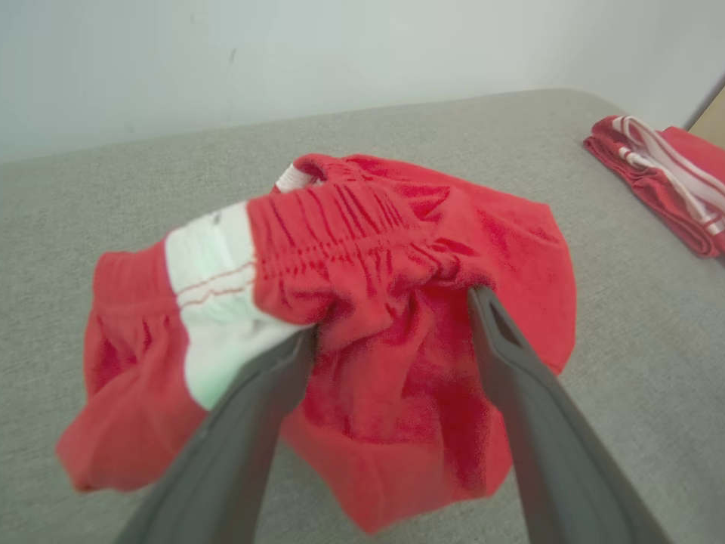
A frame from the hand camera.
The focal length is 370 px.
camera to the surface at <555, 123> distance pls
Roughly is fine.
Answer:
Around 15 in.
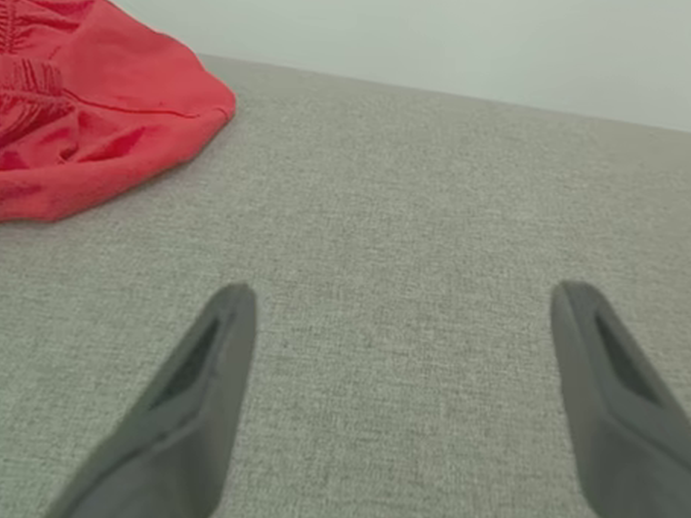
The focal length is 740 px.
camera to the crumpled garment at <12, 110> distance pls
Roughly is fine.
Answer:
Around 12 in.
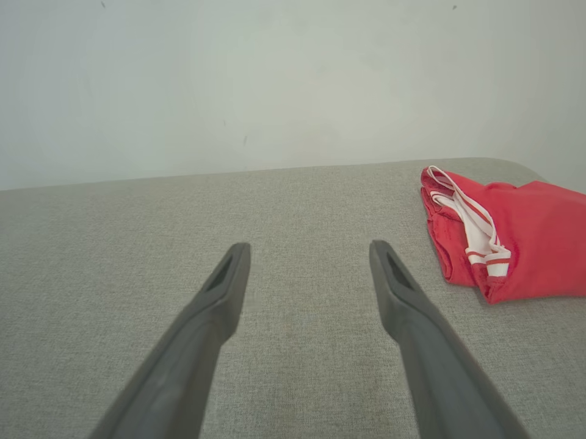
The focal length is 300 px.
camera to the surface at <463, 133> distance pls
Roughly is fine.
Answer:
Around 23 in.
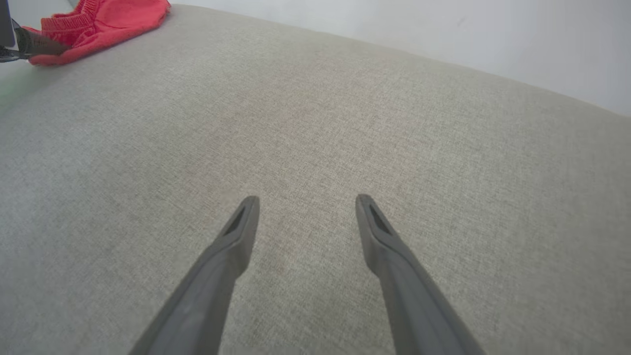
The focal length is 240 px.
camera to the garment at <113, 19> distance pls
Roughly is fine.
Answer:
Around 13 in.
